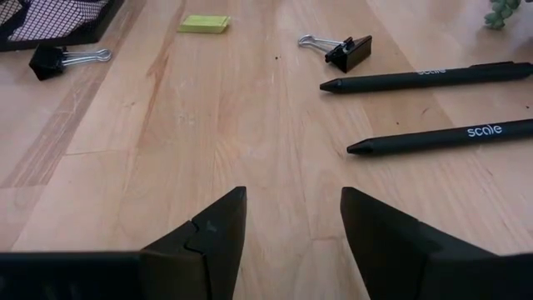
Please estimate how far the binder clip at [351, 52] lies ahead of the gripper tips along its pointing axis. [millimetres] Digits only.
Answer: 106
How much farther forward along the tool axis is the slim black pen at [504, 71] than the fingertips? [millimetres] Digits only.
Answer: 87
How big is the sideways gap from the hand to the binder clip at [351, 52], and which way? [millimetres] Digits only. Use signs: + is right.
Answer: 48
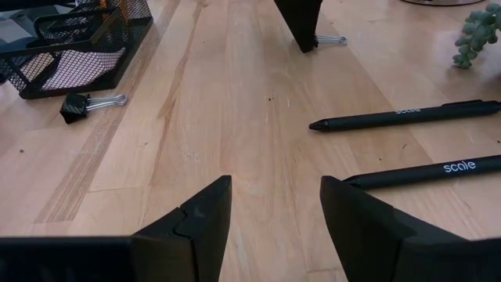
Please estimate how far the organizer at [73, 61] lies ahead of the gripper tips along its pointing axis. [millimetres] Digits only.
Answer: 213
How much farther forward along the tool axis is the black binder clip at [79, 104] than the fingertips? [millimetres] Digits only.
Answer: 138
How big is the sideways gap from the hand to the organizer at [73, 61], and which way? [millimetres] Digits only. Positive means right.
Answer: -220
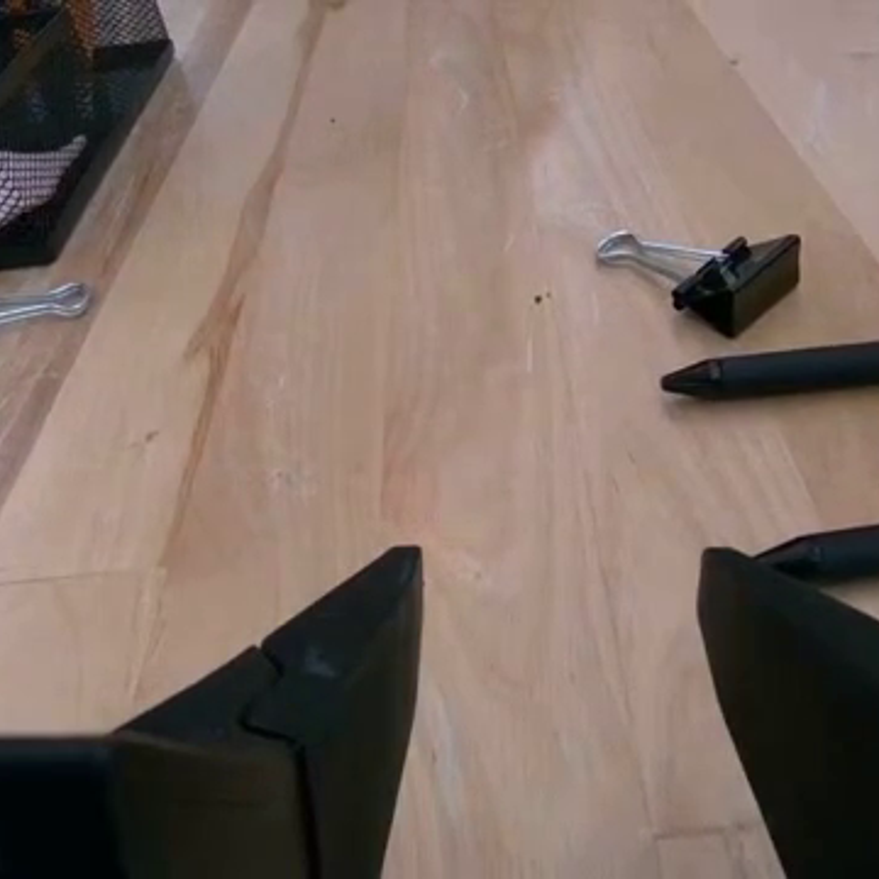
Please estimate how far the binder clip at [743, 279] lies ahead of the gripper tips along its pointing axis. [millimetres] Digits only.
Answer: 109
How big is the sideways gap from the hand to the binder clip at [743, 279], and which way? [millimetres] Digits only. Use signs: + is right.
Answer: 56
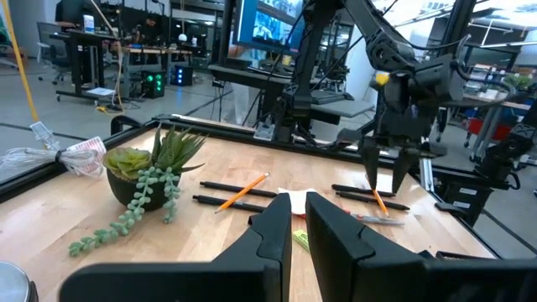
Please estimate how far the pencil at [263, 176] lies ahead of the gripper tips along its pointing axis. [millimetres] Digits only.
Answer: 404
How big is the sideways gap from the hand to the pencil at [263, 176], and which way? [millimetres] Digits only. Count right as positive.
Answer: -25
